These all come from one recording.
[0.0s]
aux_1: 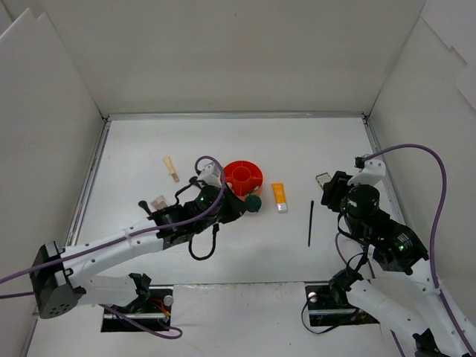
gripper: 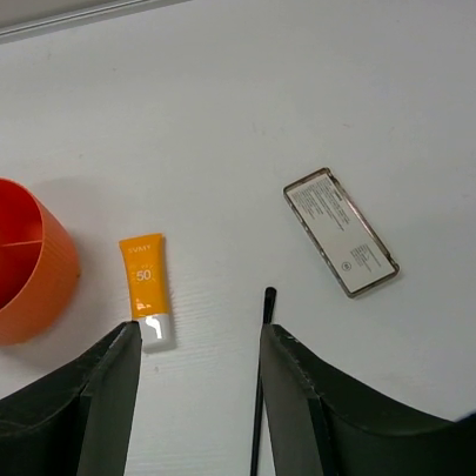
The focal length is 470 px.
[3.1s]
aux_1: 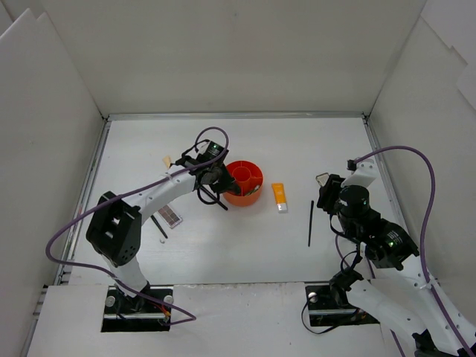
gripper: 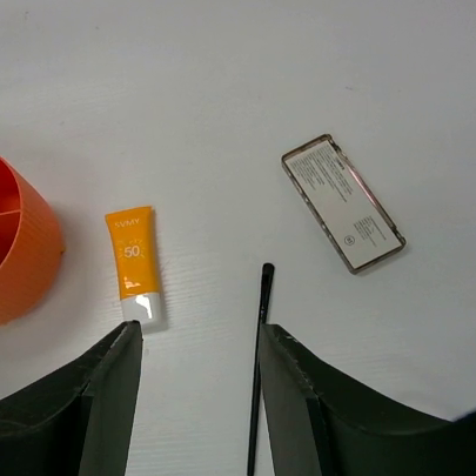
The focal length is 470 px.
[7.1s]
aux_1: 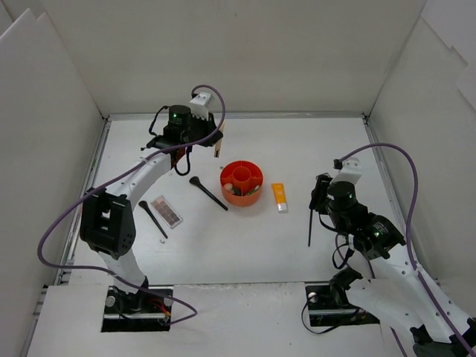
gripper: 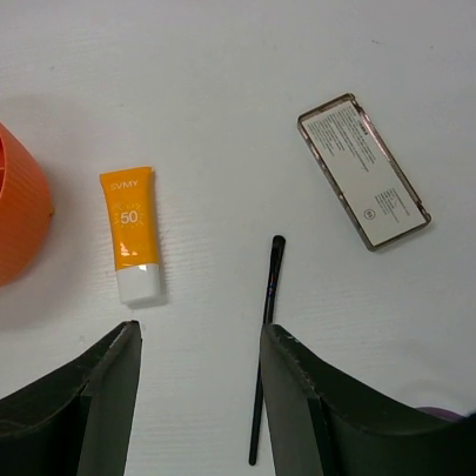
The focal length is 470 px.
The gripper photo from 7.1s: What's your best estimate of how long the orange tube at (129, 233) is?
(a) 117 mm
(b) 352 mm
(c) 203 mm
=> a
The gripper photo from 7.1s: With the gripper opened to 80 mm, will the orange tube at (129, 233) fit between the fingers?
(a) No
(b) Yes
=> b
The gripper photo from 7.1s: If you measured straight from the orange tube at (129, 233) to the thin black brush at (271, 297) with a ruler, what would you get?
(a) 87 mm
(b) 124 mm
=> b
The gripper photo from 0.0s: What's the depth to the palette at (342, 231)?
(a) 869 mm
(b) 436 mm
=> b
